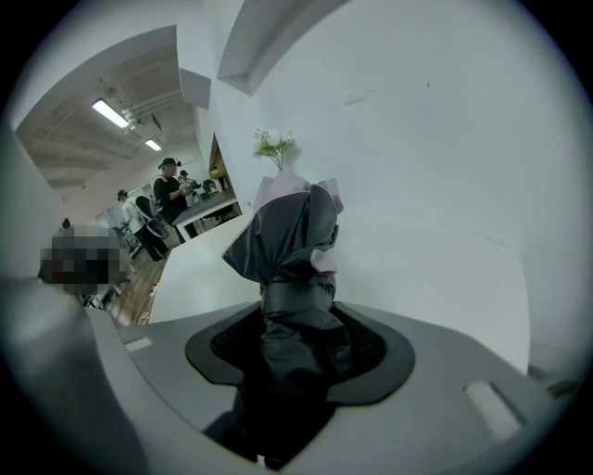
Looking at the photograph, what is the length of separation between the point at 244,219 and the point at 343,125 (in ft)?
1.517

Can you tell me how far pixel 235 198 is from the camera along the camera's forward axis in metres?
1.320

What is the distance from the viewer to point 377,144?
268 mm

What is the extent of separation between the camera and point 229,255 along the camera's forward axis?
104 millimetres

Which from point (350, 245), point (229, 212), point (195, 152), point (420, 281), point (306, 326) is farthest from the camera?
point (195, 152)

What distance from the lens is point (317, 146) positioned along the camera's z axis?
420 millimetres

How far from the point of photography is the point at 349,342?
2.99 inches

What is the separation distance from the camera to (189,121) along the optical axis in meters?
2.883

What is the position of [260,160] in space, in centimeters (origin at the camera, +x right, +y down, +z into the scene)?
(-20.0, -42.1, 72.2)

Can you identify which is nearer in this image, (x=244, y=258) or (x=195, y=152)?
(x=244, y=258)

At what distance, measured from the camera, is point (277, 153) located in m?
0.483

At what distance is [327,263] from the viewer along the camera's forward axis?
95mm

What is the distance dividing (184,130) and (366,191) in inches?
221.90

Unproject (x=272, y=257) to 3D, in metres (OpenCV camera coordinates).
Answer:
(-0.016, 0.016, 0.095)

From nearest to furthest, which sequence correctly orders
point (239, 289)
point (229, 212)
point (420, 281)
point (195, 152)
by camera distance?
1. point (420, 281)
2. point (239, 289)
3. point (229, 212)
4. point (195, 152)

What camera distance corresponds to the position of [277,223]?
10.2 centimetres

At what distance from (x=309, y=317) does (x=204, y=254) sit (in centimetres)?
39.3

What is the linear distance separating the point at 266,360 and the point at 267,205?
11.0 cm

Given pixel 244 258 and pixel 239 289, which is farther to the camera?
pixel 239 289

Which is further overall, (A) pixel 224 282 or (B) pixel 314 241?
(A) pixel 224 282

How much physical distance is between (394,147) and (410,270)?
259 millimetres

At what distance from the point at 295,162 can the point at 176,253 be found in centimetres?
58.7

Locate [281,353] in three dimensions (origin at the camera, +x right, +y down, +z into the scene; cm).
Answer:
(-0.9, 7.3, 7.0)
